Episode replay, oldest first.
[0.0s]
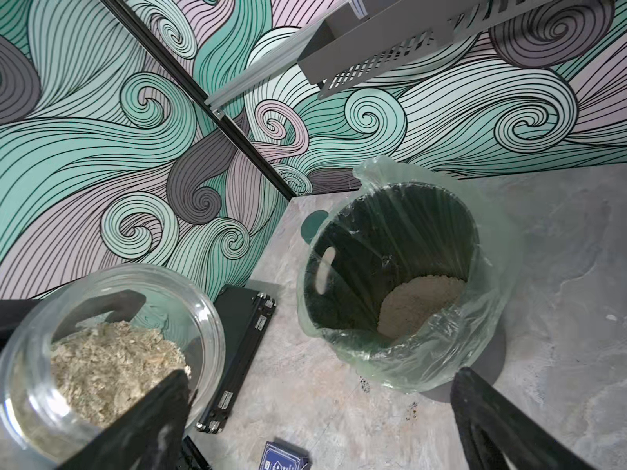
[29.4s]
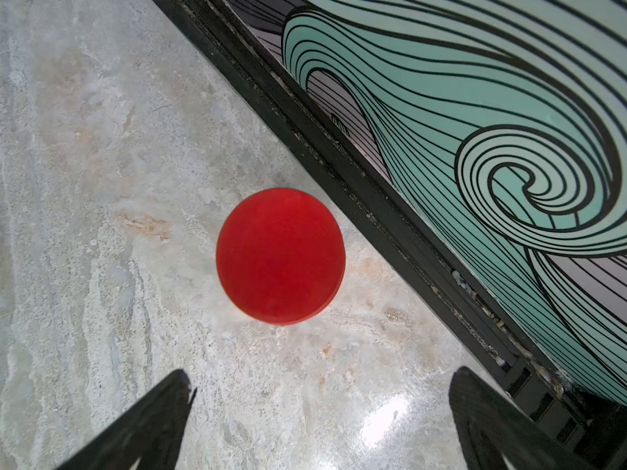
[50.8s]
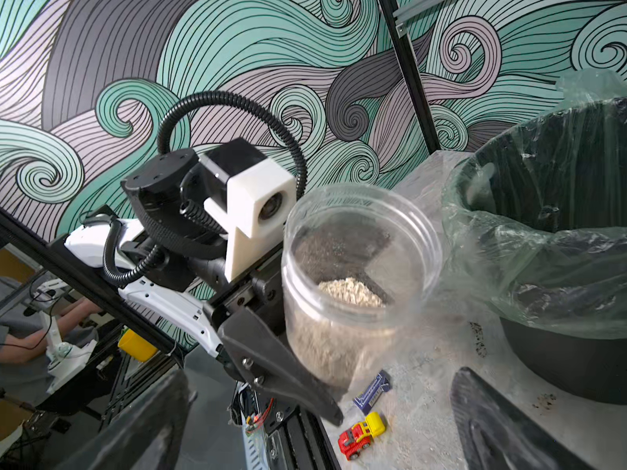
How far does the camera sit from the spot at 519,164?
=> roughly 32.1 cm
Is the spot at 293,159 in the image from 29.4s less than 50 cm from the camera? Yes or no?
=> yes
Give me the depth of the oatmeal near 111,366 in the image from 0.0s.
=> roughly 14.4 cm
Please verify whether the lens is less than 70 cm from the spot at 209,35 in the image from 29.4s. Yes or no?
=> yes
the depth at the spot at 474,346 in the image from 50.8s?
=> roughly 40.2 cm
